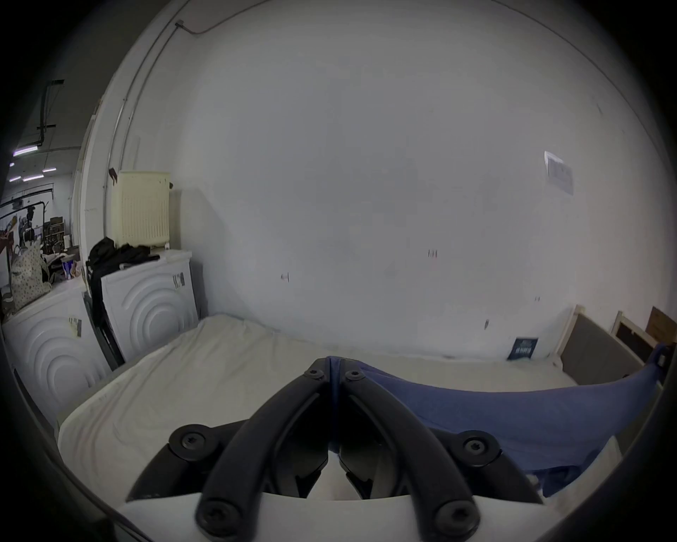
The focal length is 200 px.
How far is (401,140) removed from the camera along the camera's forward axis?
0.681 meters

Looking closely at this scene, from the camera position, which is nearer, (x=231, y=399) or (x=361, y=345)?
(x=231, y=399)

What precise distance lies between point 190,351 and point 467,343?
4.113 ft

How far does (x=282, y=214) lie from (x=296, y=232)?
111 mm

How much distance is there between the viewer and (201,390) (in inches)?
19.22

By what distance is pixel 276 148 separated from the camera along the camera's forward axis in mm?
810

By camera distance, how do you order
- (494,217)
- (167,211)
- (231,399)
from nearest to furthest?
(231,399)
(494,217)
(167,211)

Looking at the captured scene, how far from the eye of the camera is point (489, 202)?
0.648m

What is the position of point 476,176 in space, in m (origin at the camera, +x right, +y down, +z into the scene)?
(0.566, -0.393, 0.636)

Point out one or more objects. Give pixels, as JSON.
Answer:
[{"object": "shirt", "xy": [513, 414]}]

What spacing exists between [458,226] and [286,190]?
0.763 metres

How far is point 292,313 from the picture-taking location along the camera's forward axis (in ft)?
3.259

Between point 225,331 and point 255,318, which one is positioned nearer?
point 225,331

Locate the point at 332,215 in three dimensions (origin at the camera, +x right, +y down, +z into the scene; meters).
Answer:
(-0.028, -0.242, 0.829)

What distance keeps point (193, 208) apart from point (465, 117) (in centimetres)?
155.6

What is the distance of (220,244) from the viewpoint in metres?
1.020

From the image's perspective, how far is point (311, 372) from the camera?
9.0 centimetres

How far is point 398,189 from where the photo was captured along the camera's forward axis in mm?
738
